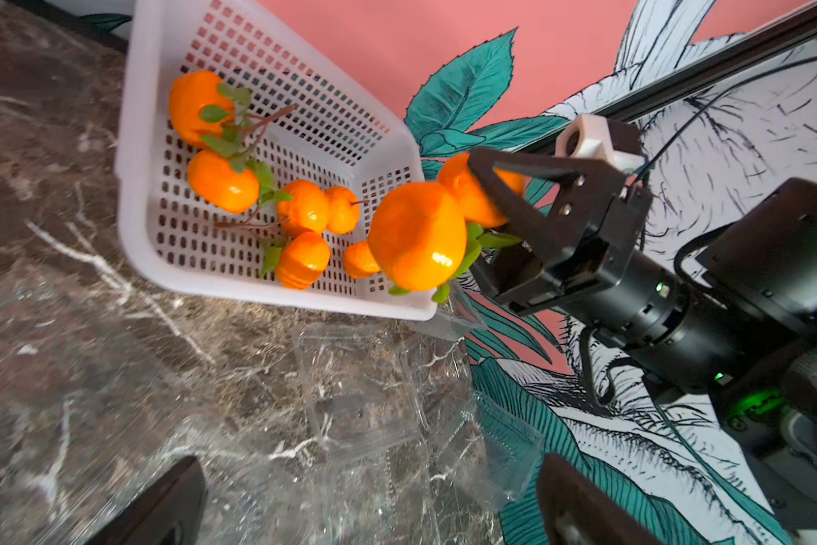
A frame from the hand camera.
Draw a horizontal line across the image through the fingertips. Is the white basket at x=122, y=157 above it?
Yes.
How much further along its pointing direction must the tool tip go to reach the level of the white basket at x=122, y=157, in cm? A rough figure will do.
15 cm.
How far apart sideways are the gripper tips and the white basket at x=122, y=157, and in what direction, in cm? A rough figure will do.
15 cm left.
